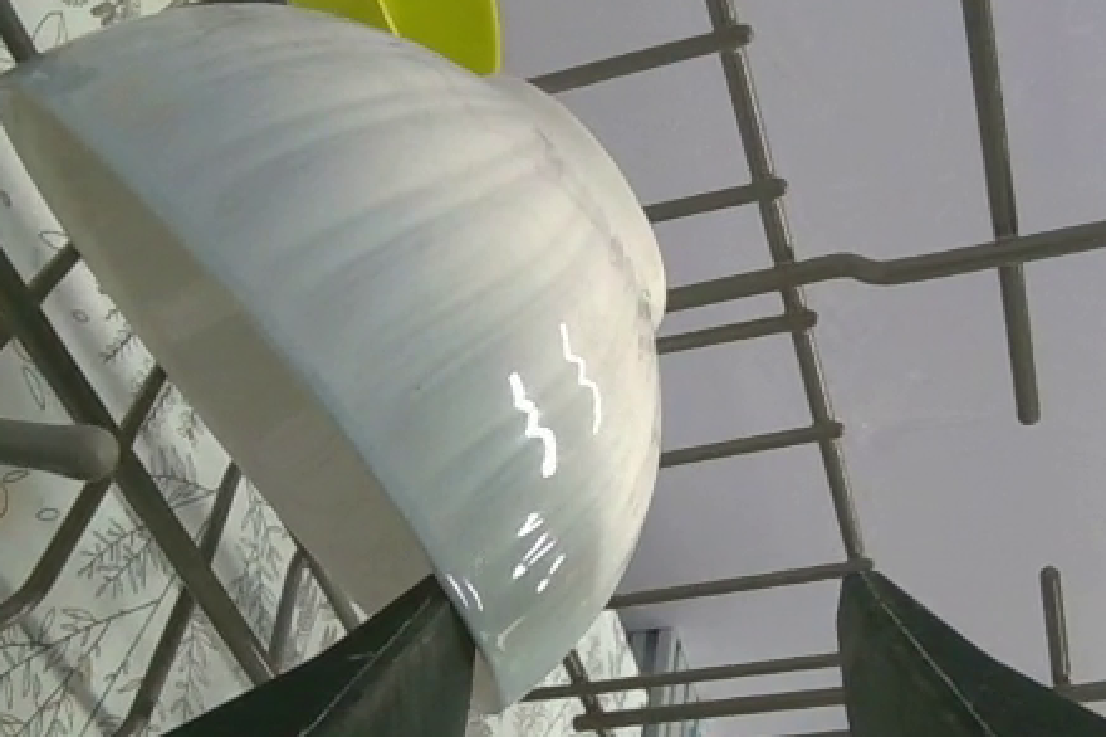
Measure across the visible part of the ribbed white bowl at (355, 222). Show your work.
Real span ≈ 9.3 cm
Edge pixels: (188, 7), (623, 567)
Span in pixels = √((623 - 188)² + (567 - 7)²) = 709 px
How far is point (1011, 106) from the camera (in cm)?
51.3
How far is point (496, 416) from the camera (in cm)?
13.1
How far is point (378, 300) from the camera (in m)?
0.12
